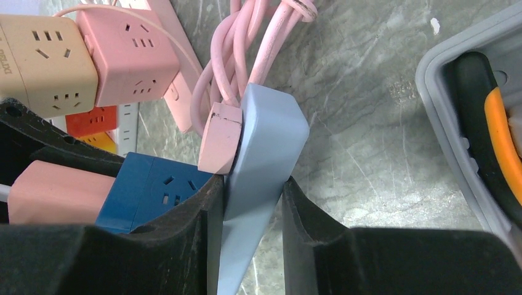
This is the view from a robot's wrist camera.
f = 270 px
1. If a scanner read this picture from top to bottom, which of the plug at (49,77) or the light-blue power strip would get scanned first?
the plug
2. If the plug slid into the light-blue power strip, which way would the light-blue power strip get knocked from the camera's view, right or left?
right
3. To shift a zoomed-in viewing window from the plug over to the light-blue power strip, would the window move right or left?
right
